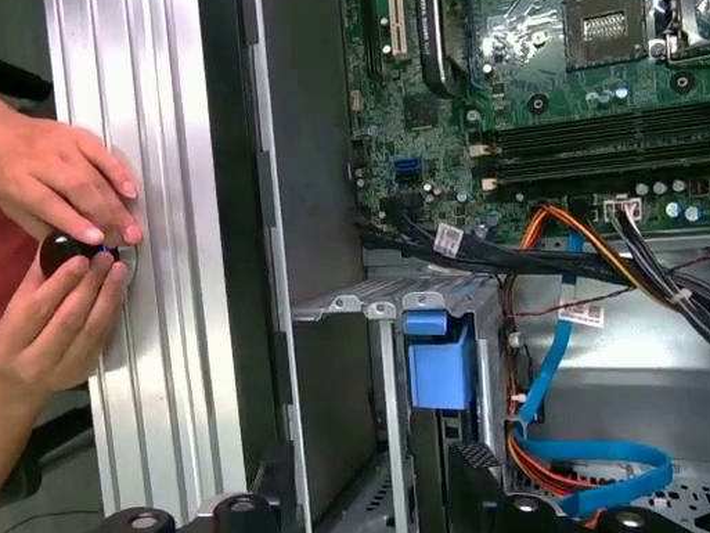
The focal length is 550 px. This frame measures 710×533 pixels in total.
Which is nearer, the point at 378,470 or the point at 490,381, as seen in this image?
the point at 490,381

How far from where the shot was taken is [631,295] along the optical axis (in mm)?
338

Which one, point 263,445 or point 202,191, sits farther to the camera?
point 202,191

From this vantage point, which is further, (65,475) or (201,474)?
(65,475)

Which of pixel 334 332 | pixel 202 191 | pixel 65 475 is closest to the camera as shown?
pixel 334 332

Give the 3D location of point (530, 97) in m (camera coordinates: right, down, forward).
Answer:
(0.105, -0.101, 0.330)

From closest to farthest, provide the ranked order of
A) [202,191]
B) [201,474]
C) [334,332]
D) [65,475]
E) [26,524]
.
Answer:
[334,332]
[202,191]
[201,474]
[65,475]
[26,524]

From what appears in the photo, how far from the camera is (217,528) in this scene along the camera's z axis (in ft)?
0.338

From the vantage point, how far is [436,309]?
0.727ft

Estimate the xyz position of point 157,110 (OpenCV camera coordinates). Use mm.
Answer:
(-166, -131, 451)

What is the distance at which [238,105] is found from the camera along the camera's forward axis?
0.223 metres

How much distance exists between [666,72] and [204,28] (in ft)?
0.813

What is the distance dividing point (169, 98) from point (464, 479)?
406 millimetres

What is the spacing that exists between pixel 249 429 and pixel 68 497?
5.806 feet

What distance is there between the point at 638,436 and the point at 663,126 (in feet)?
0.613

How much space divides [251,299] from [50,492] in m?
1.849

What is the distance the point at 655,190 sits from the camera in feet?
0.988

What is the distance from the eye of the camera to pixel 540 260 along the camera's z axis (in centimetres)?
28.0

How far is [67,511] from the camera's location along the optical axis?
1.676 m

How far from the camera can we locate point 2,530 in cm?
180.6

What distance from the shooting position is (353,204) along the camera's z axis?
366 millimetres

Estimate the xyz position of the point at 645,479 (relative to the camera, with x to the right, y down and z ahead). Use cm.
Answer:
(10.4, 7.6, 19.9)

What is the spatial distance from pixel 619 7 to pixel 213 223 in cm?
31.6
